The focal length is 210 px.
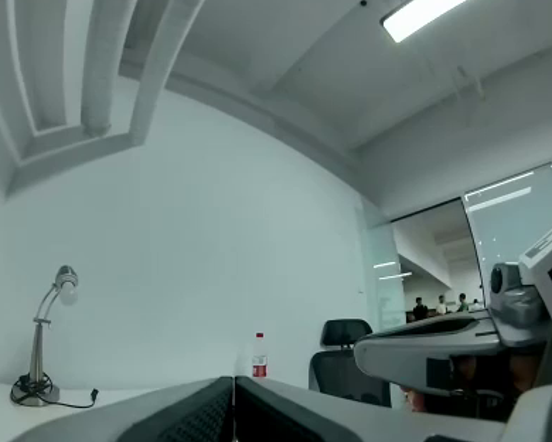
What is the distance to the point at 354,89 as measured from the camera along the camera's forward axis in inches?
96.55

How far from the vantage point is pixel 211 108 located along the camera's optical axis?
1.401 metres

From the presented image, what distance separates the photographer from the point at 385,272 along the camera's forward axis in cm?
216.2

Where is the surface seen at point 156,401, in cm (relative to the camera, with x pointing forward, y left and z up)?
(5.6, 4.6, -7.1)

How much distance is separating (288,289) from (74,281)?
1.042 m

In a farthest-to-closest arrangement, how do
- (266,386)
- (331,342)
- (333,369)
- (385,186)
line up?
(385,186) > (331,342) > (333,369) > (266,386)

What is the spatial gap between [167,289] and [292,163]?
1.335m

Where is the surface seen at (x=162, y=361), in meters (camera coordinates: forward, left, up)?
(0.623, 0.429, -0.534)

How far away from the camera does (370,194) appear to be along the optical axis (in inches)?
111.69

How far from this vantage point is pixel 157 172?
95.0 cm

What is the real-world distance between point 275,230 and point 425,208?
2.141 metres

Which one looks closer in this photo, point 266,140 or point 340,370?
point 340,370

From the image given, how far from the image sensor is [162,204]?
0.897 meters

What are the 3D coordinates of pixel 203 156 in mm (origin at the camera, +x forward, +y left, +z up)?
(1172, 394, 375)

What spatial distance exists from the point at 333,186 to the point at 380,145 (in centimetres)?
157.1

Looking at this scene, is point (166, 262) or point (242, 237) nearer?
point (166, 262)

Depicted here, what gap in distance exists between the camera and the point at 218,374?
748 millimetres

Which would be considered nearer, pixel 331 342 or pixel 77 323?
pixel 77 323

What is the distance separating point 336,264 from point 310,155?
47.44 inches

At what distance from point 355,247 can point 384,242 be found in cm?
66.2

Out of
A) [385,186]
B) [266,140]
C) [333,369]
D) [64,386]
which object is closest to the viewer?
[64,386]

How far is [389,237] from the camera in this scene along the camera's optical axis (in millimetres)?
2510

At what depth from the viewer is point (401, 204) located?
8.701 ft
